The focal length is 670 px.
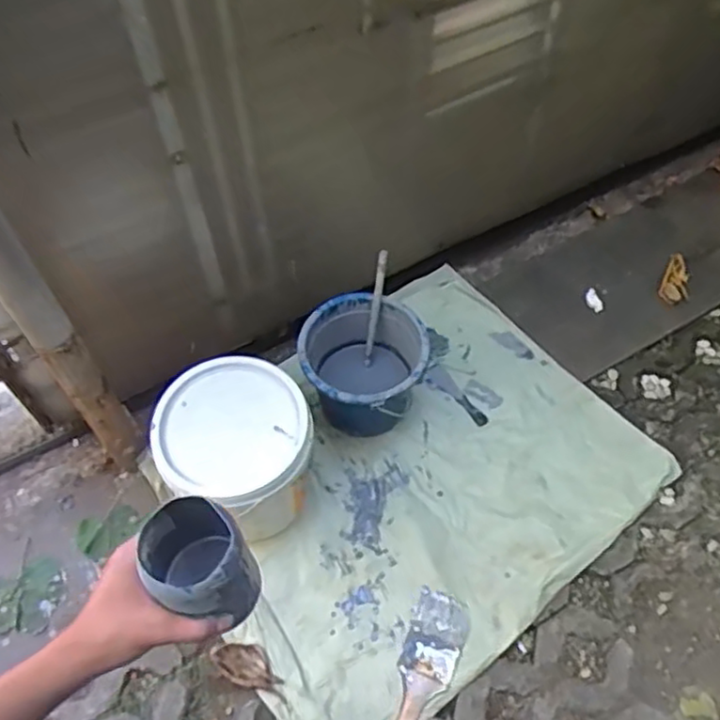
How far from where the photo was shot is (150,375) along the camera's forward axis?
5.735 feet

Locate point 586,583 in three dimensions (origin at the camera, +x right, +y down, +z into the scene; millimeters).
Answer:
(500, 492, 1485)

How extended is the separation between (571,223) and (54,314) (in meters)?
1.531

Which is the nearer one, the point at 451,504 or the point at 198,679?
the point at 198,679

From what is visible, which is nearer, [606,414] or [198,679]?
[198,679]

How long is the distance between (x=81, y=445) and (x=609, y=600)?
1343 mm

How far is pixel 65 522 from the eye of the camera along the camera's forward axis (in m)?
1.678

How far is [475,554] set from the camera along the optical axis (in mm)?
1498

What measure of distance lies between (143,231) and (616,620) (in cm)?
131.4

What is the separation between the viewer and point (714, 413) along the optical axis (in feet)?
5.686

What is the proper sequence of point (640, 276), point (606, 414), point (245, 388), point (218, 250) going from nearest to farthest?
point (245, 388) → point (218, 250) → point (606, 414) → point (640, 276)

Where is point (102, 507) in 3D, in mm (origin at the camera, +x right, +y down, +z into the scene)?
(-637, 365, 1670)

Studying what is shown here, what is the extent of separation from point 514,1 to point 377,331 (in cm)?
77.9

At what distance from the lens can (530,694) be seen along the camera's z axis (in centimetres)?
137.3

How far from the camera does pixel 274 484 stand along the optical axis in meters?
1.290

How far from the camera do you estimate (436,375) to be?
5.861 feet

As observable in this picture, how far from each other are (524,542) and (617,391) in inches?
20.27

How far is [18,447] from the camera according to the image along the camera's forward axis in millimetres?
1792

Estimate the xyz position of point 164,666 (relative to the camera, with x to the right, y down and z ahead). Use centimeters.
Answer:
(-42.3, 66.2, 145.3)

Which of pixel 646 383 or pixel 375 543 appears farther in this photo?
pixel 646 383

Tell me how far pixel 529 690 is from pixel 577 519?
0.383 m

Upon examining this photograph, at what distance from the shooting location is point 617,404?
1746 mm

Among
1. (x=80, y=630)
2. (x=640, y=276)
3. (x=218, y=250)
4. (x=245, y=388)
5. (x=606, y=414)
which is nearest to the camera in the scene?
(x=80, y=630)
